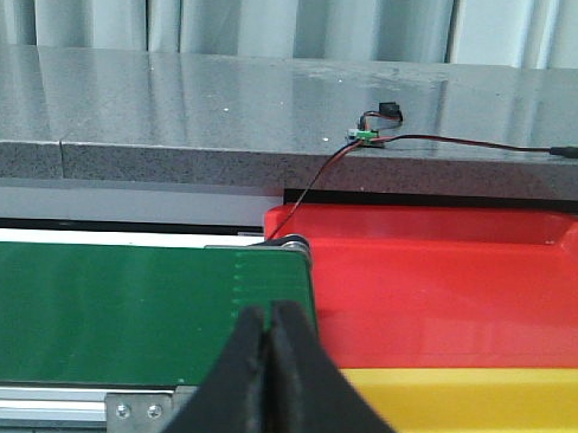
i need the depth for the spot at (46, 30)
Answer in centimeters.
Approximately 111.2 centimeters
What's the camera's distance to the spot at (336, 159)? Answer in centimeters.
Approximately 56.5 centimeters
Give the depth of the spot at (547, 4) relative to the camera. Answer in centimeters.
Approximately 109.5 centimeters
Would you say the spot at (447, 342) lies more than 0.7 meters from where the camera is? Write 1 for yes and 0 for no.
0
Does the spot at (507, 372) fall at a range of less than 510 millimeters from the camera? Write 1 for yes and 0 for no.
1
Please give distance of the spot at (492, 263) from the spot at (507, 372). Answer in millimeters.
Approximately 217 millimeters
